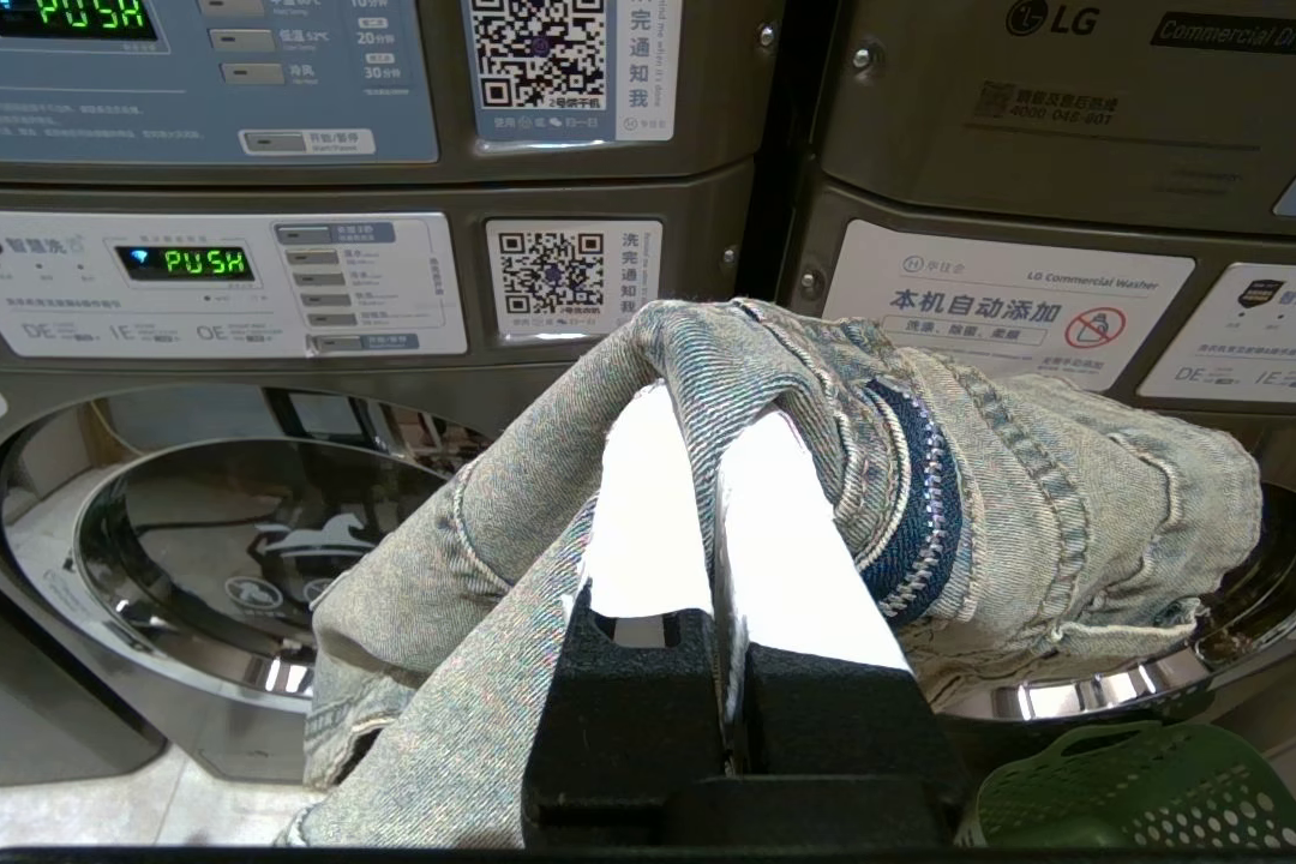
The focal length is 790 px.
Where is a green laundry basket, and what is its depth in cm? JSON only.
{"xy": [1145, 803], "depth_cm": 108.1}
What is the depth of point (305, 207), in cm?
41.3
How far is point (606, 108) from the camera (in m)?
0.387
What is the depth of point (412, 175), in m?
0.403
